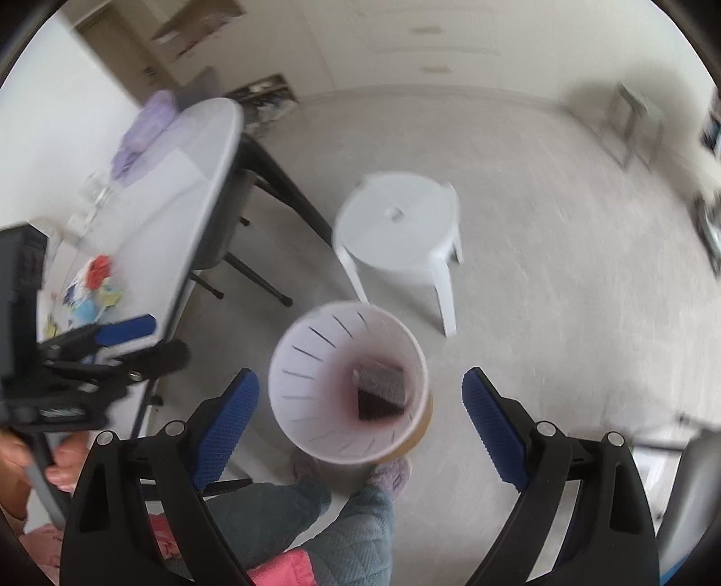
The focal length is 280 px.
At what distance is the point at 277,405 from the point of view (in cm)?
41.6

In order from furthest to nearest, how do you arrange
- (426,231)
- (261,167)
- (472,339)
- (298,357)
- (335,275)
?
1. (335,275)
2. (472,339)
3. (261,167)
4. (426,231)
5. (298,357)

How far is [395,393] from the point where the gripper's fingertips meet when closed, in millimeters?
478

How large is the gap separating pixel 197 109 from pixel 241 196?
334 millimetres

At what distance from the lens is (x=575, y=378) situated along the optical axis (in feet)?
2.247

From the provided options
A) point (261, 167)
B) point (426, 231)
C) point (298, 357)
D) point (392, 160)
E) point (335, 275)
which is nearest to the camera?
point (298, 357)

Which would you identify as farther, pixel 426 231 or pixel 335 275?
pixel 335 275

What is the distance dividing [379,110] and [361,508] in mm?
1953

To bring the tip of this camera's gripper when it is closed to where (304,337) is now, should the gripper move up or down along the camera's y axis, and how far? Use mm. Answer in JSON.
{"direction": "down", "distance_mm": 36}

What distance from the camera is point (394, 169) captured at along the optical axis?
1230 mm

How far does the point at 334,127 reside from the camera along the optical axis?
5.031 ft

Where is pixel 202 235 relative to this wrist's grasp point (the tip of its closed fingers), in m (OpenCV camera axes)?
(-0.198, -0.112, 0.172)

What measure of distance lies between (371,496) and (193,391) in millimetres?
969

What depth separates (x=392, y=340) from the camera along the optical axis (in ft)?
1.648

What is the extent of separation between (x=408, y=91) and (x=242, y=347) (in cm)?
186.1

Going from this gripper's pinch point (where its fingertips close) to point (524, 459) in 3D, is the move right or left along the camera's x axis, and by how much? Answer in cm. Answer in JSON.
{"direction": "right", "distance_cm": 4.9}

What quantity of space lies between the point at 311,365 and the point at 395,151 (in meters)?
1.195

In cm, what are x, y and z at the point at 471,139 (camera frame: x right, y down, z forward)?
(57.0, -80.6, 117.8)

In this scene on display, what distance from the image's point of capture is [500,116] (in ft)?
3.911

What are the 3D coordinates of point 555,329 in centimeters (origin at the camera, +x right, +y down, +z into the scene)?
(66.3, 11.0, 76.8)

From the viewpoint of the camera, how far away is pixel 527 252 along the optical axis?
0.895 metres

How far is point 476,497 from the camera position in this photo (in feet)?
2.130

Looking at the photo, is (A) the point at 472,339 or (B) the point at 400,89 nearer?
(A) the point at 472,339

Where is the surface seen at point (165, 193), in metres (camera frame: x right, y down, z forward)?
(-0.348, -0.185, 0.381)

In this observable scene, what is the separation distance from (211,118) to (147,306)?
46.8 cm

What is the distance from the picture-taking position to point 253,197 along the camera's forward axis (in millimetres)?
1480

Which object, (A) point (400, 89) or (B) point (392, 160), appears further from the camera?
(A) point (400, 89)
